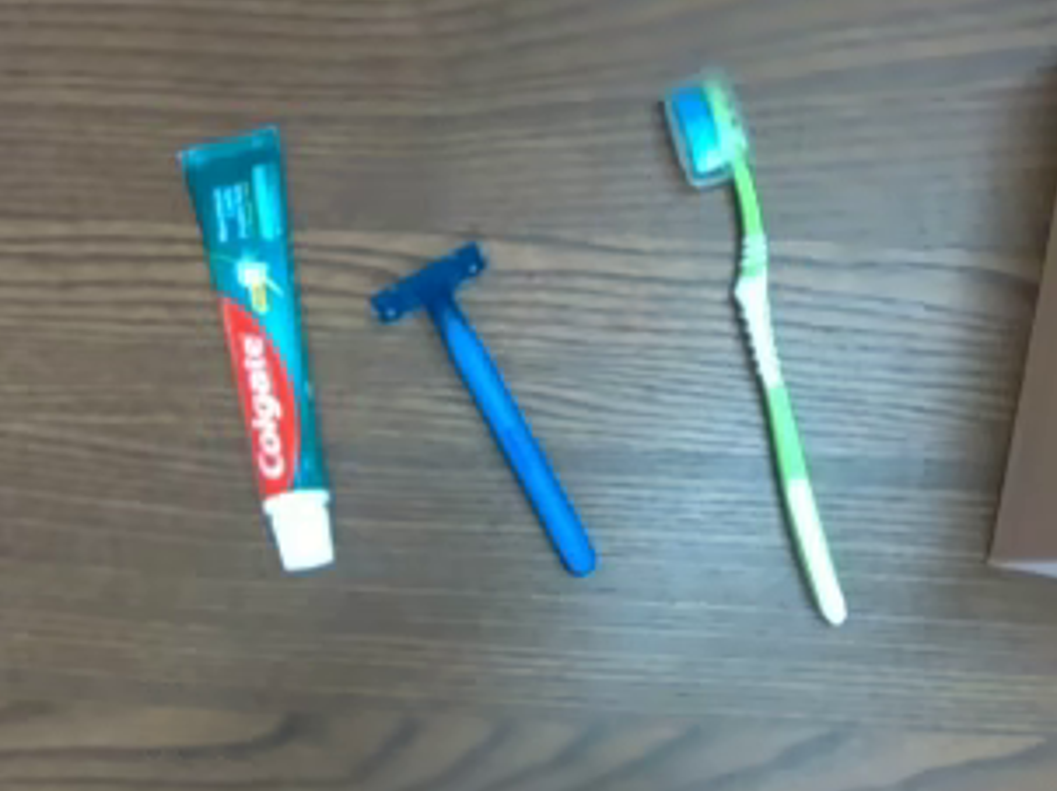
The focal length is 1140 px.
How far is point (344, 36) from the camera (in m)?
0.388
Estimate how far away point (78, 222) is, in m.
0.381
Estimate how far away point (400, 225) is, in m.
0.384
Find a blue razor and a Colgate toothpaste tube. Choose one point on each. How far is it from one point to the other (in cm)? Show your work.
Blue razor: pixel (428, 292), depth ≈ 37.2 cm
Colgate toothpaste tube: pixel (232, 169), depth ≈ 37.5 cm
Gap across the image ≈ 7.8 cm
Depth gap = 37.5 - 37.2 = 0.3 cm
Distance = sqrt(gap across the image^2 + depth gap^2) = sqrt(7.8^2 + 0.3^2) = 7.8 cm
